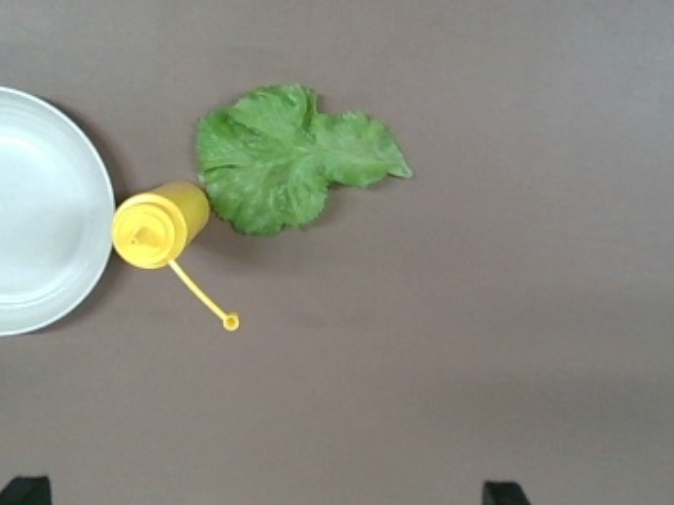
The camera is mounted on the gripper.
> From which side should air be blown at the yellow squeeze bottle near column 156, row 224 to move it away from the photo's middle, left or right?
right
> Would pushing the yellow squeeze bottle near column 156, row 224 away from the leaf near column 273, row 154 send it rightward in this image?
no
